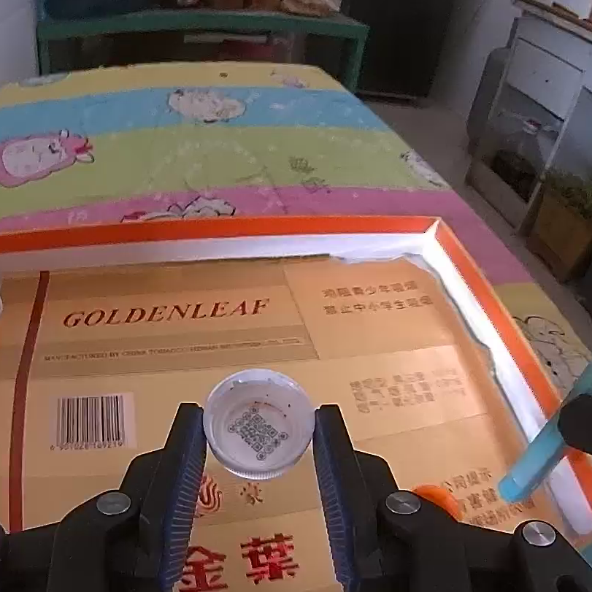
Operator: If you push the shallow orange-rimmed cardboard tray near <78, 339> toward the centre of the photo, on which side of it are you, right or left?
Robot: left
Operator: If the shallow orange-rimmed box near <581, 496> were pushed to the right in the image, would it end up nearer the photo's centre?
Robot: no
